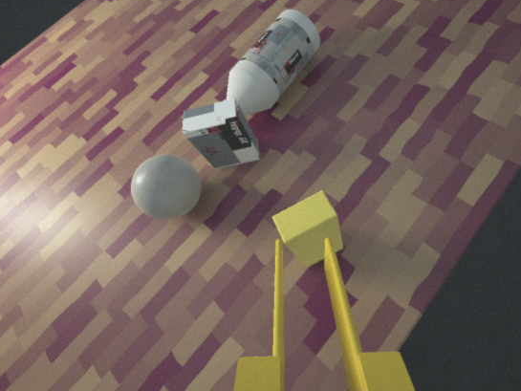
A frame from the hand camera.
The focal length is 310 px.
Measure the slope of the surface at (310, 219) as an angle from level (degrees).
0

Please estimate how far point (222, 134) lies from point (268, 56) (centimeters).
10.5

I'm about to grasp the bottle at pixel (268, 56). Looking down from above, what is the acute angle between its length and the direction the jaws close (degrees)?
53

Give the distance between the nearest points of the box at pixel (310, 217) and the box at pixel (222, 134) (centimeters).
11.0

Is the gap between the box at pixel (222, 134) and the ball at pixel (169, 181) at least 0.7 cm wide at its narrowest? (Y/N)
Y

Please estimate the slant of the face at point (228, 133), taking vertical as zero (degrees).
0

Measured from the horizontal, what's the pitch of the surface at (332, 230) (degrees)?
90

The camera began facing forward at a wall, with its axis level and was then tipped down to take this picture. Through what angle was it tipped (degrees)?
62

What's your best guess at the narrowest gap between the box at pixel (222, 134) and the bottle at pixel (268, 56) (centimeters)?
0.6

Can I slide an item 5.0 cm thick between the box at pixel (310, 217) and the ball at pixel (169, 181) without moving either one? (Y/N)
Y

